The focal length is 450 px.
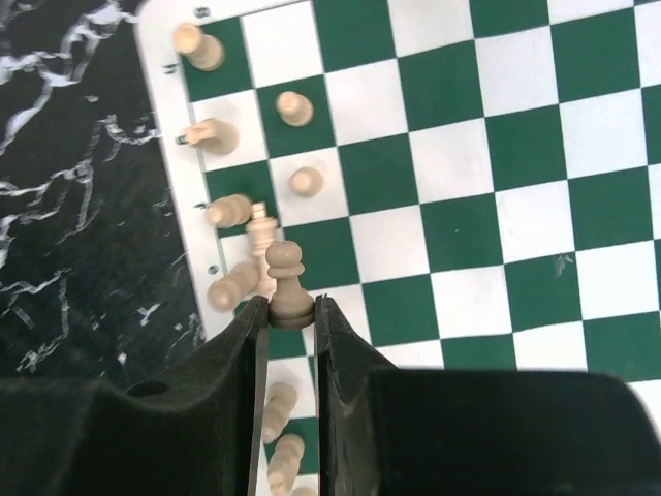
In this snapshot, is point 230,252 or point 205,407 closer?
point 205,407

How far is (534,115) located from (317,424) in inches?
7.95

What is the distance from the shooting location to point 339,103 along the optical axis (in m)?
0.230

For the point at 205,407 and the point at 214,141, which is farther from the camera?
the point at 214,141

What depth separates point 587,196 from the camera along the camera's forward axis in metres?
0.226

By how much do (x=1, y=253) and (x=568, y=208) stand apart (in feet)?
1.056

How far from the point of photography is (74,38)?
23.9 cm

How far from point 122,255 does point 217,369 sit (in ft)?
0.654

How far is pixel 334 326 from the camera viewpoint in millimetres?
112

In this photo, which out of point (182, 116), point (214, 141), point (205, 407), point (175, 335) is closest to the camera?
point (205, 407)

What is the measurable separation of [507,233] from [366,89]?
0.103 meters

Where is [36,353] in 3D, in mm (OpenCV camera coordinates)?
(-184, 66, 271)

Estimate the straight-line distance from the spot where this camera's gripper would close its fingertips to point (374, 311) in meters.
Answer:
0.104

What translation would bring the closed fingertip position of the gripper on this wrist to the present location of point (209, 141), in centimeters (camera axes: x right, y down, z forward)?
(-4.4, -6.9, 5.9)

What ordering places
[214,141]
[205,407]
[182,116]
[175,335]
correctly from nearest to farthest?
1. [205,407]
2. [214,141]
3. [182,116]
4. [175,335]

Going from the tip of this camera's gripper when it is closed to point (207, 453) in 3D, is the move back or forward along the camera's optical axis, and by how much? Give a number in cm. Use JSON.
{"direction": "back", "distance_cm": 9.5}

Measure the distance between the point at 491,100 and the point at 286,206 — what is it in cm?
11.5

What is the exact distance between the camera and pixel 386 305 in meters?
0.244

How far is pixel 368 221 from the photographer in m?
0.238

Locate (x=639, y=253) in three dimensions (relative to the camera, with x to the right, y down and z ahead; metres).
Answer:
(0.155, 0.003, 0.228)

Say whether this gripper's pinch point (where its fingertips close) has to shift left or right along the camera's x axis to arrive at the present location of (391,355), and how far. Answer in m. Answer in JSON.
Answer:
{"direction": "right", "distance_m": 0.047}

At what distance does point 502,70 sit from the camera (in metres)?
0.220

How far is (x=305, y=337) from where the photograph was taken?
0.824 ft

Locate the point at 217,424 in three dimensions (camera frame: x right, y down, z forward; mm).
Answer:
(-15, 24, 60)

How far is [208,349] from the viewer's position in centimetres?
9.6

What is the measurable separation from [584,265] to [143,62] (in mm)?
254

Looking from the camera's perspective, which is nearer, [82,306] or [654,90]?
[654,90]
